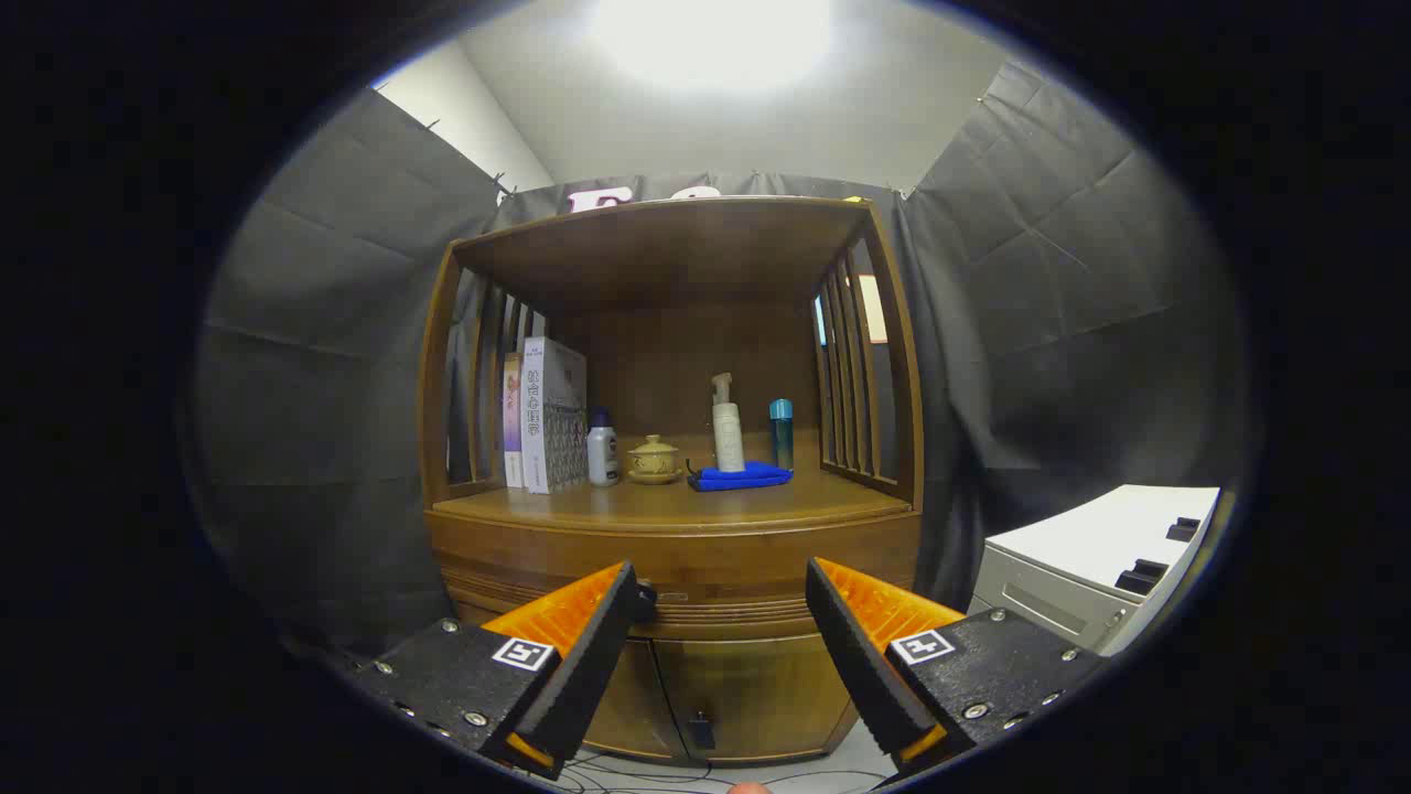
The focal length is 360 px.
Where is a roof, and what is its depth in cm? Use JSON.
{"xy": [661, 237], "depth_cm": 41.7}
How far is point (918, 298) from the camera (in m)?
1.190
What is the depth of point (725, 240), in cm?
43.5
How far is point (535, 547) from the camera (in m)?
0.302
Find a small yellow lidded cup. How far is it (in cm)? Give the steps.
Location: (654, 458)
Endpoints: (626, 459), (681, 459)
Span in the image = 681 - 626 = 55 px
Actual span ≈ 8.7 cm
Depth = focal length · actual span / span in the image = 360 · 8.7 / 55 = 56.9 cm
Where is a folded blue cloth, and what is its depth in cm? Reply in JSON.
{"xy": [740, 476], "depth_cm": 49.0}
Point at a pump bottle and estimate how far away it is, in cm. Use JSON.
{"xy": [728, 426], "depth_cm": 58.6}
